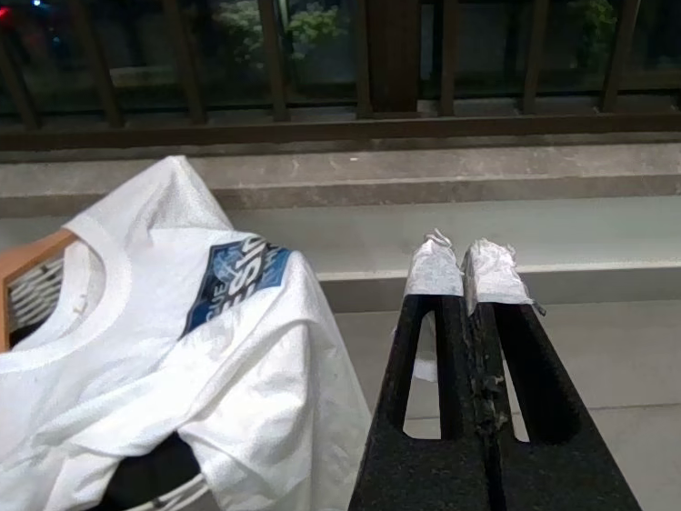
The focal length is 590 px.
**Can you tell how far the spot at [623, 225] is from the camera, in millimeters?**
916 millimeters

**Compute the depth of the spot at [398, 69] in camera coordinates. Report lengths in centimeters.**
87.9 centimeters

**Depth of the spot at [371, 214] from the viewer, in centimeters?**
93.3 centimeters

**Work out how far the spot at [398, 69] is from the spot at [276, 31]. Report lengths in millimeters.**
181 millimeters

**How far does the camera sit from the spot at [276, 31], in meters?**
0.859 meters

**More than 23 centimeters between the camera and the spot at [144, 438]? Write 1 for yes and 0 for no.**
1

